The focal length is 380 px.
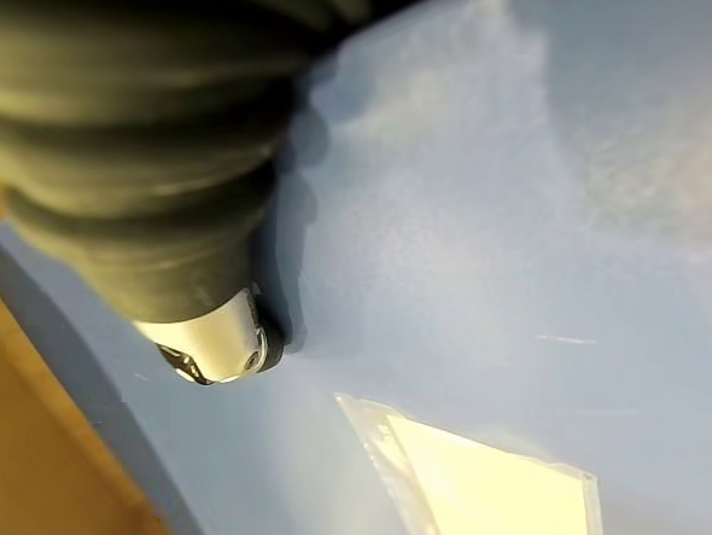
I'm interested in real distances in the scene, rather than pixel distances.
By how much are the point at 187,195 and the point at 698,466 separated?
12.3 cm

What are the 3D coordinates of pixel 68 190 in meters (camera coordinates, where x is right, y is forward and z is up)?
(-0.055, 0.071, 0.015)

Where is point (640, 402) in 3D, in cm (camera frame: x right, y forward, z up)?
(6.2, 8.6, -3.0)

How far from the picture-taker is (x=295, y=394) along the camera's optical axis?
5.41 inches

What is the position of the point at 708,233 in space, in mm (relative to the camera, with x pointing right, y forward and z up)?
(59, 67, 6)

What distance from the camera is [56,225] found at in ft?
0.247

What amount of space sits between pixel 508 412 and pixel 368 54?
9.1 cm

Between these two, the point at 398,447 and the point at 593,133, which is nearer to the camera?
the point at 593,133

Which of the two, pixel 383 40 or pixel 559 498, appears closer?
pixel 383 40

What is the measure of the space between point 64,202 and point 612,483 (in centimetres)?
14.0

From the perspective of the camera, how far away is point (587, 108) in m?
0.068

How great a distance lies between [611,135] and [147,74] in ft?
0.234

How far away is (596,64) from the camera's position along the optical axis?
65mm

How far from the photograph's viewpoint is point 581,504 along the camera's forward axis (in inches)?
3.89

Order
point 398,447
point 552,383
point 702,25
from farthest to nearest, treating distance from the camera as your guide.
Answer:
1. point 398,447
2. point 552,383
3. point 702,25

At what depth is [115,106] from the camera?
0.183 ft

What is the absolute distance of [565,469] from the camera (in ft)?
0.336

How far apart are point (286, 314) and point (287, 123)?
0.058m

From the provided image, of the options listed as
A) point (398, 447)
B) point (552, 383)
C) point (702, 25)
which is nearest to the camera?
point (702, 25)

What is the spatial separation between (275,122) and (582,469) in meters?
0.110

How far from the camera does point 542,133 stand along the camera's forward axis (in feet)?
0.234

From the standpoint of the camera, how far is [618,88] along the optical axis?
0.065 meters
